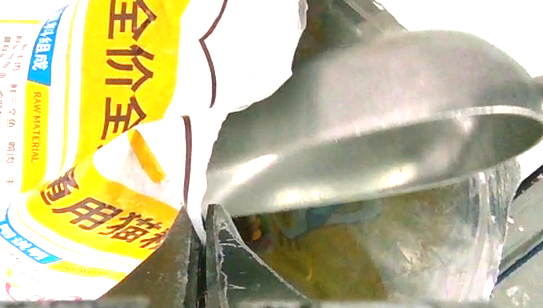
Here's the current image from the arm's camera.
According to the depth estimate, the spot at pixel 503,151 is 17.5 centimetres from the camera.
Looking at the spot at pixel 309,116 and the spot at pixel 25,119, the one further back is the spot at pixel 25,119.
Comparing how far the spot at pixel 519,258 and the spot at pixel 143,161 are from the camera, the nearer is the spot at pixel 143,161.
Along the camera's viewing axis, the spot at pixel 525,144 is 16.9 centimetres out.
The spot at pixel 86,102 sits 15.1 centimetres from the camera.
